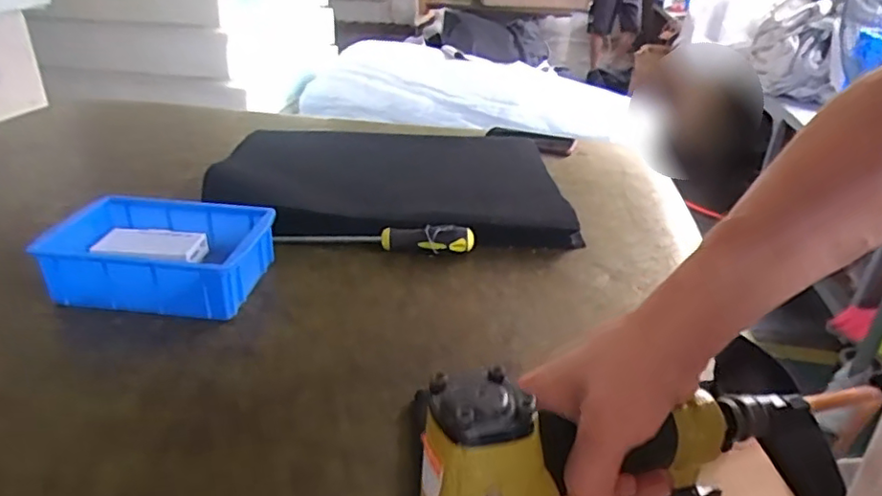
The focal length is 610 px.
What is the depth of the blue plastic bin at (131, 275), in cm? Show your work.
Edge pixels: (27, 246), (270, 266)
Real span ≈ 24.5 cm
Span in pixels = √((270 - 27)² + (266 - 246)²) = 244 px
Distance from the camera = focal length × real span / span in pixels = 610 × 24.5 / 244 = 61.2 cm
